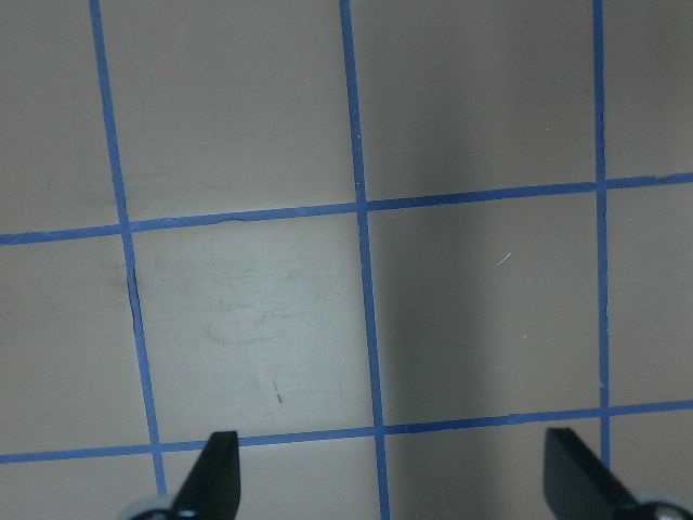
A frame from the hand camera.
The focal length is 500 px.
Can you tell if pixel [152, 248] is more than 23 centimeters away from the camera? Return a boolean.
True
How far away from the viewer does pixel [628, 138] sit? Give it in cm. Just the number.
49.7
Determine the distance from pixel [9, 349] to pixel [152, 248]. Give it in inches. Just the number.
7.5
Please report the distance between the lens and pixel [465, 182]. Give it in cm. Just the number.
50.4
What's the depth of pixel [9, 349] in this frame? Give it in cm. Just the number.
52.7
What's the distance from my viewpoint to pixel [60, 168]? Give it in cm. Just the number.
50.3
